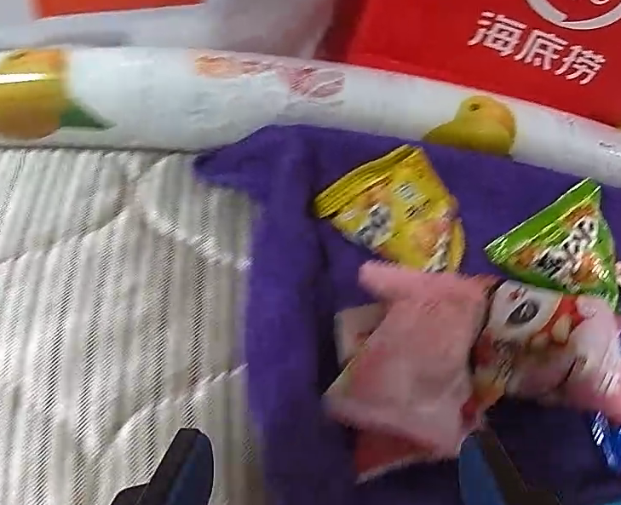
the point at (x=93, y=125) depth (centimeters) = 25
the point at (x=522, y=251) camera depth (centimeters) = 27
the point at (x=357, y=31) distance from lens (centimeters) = 30
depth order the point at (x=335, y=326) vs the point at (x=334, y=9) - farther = point at (x=334, y=9)
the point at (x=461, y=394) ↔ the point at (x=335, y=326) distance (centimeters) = 6
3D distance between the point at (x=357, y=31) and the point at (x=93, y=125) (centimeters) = 16
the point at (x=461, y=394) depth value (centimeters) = 20
